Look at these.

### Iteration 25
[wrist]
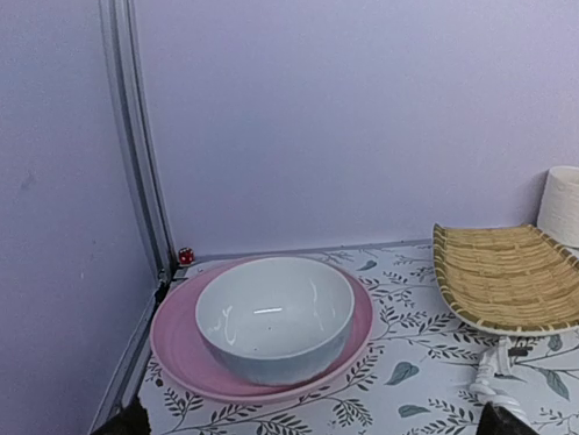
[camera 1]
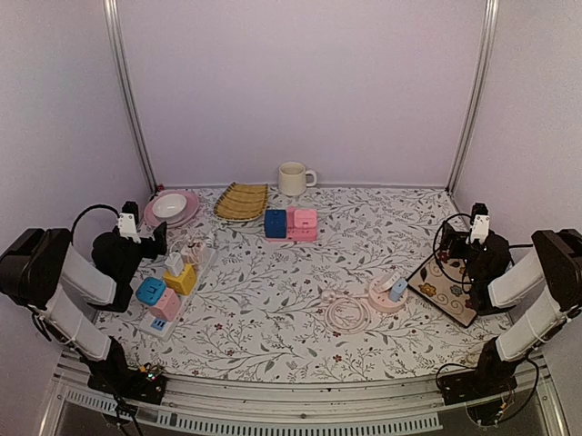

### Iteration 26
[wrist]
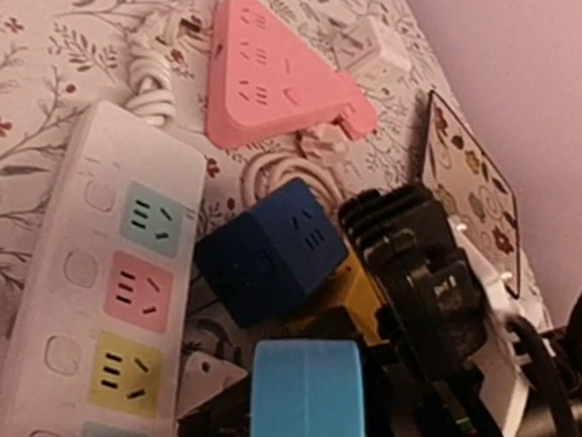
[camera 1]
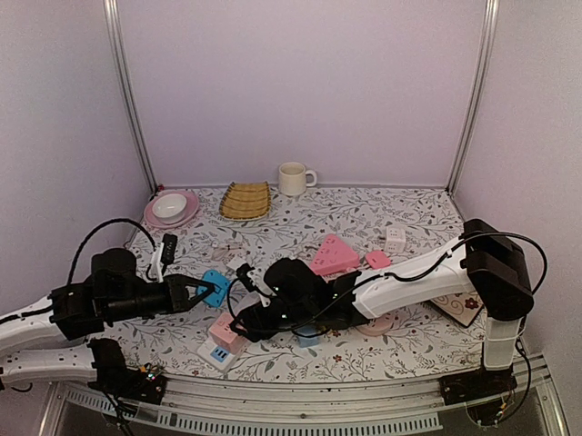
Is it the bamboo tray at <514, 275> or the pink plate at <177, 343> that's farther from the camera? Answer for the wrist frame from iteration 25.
the bamboo tray
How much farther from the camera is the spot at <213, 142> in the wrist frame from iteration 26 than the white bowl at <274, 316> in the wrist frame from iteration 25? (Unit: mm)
59 mm
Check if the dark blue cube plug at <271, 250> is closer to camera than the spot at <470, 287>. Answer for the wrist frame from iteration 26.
no
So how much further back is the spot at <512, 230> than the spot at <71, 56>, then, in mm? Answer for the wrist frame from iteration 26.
about 380 mm
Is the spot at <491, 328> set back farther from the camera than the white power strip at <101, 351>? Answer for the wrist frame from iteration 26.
no
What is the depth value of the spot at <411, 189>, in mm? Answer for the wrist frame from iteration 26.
about 140 mm
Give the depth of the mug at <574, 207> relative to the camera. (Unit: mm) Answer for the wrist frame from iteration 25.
about 403 mm
